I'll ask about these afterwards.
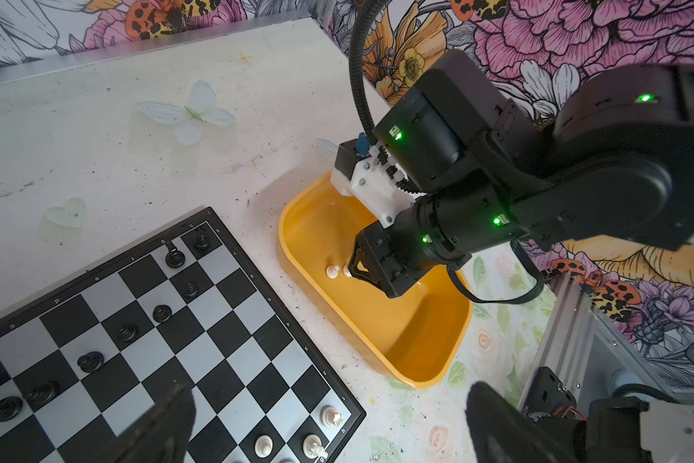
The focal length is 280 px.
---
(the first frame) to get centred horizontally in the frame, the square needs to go right.
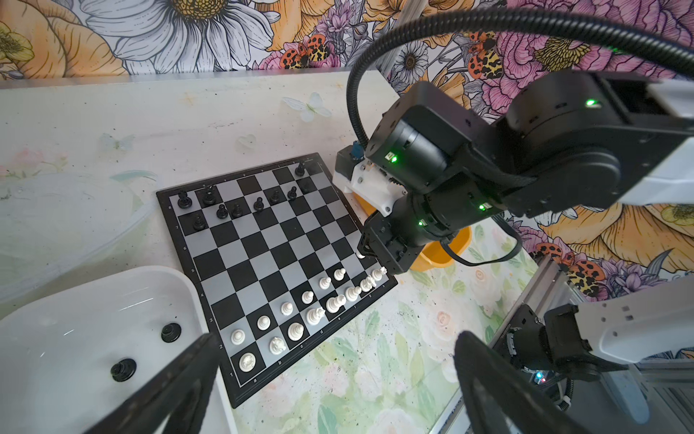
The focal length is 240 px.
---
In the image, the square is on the left.
